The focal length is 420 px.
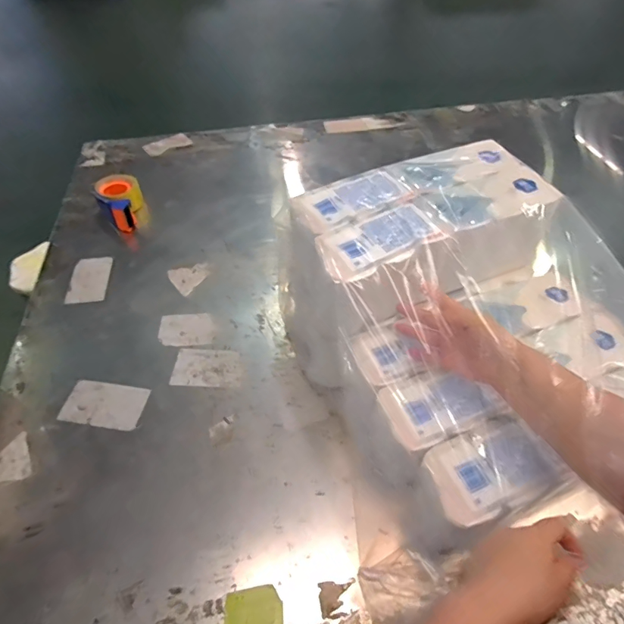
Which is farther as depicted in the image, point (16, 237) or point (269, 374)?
point (16, 237)

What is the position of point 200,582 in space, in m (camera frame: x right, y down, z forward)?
(-0.140, 0.340, 0.532)

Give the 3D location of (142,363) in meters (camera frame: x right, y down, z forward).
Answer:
(-0.295, 0.089, 0.737)

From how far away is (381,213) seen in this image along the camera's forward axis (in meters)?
0.570

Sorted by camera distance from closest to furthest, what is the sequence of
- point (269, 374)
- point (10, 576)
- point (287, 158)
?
point (10, 576) → point (269, 374) → point (287, 158)

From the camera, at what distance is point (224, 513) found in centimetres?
58.5

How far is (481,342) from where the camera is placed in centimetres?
49.4

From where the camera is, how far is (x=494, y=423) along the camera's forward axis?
1.712ft

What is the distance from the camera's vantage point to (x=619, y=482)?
1.246 ft

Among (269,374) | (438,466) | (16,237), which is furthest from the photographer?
(16,237)

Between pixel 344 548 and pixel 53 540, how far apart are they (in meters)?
0.385

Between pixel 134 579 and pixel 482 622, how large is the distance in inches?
16.59

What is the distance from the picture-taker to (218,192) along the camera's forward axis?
1054 millimetres

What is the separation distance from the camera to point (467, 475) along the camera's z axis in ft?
1.573

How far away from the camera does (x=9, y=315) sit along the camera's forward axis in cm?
139.4

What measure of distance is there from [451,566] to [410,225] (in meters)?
0.430

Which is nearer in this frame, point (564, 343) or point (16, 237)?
point (564, 343)

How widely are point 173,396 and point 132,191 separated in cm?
54.7

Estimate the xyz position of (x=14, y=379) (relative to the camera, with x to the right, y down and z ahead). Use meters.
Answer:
(-0.514, 0.116, 0.730)

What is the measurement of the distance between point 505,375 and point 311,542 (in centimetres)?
32.8

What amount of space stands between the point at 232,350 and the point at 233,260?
22.6 cm

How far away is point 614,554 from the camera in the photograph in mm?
541

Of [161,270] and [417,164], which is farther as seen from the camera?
[161,270]
